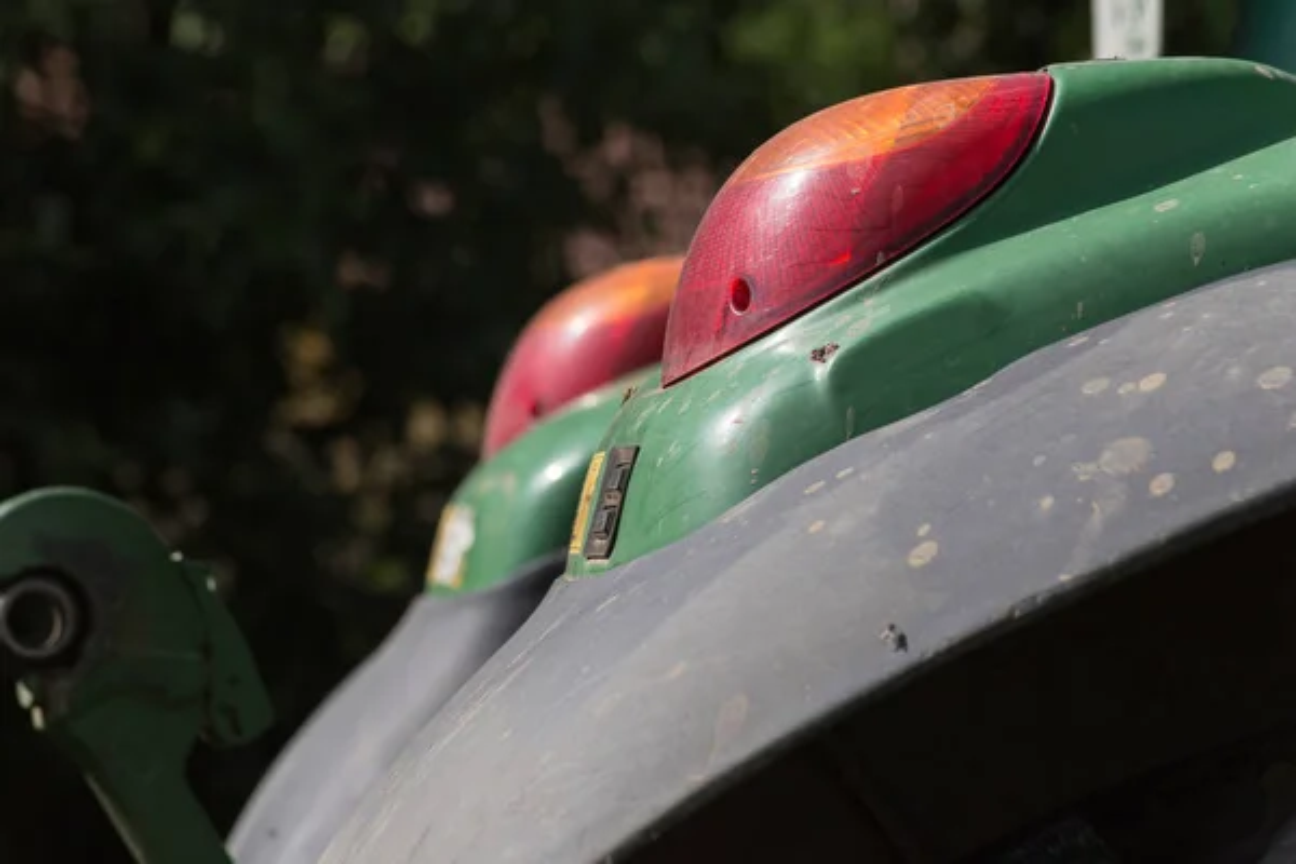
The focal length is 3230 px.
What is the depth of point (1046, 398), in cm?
159.3
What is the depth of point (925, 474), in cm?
158.1
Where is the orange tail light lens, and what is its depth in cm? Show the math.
Pixel: (843, 204)
Endpoints: (666, 329), (1042, 74)
Apparent size = √((1042 − 666)² + (329 − 74)²) = 454 px
True size ≈ 25.1 cm
Distance from the camera = focal length × true size / apparent size = 3230 × 25.1 / 454 = 178.6 cm
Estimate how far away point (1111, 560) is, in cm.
148.0
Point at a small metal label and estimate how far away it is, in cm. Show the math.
Pixel: (610, 502)
Endpoints: (592, 558), (625, 448)
Apparent size = √((625 − 592)² + (558 − 448)²) = 115 px
True size ≈ 6.5 cm
Distance from the camera = focal length × true size / apparent size = 3230 × 6.5 / 115 = 182.6 cm
